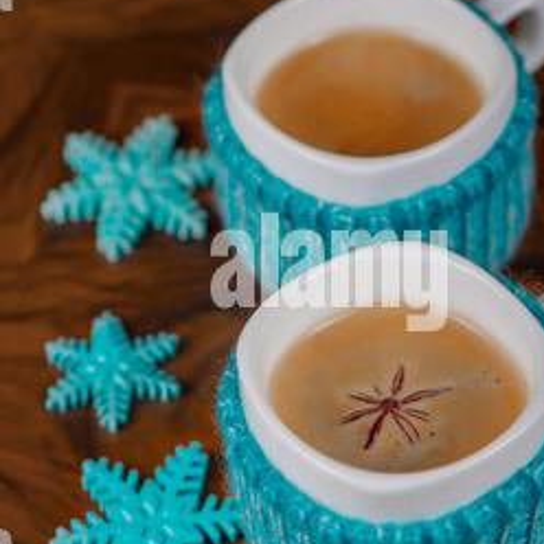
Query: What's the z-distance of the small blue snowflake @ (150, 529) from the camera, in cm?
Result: 97.8
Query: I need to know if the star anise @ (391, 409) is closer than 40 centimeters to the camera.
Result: nope
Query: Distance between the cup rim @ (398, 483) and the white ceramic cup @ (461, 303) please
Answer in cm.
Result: 7.8
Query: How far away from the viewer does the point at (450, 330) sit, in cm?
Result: 95.6
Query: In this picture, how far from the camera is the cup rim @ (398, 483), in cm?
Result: 89.7
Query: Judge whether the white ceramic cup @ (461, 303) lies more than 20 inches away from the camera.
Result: yep
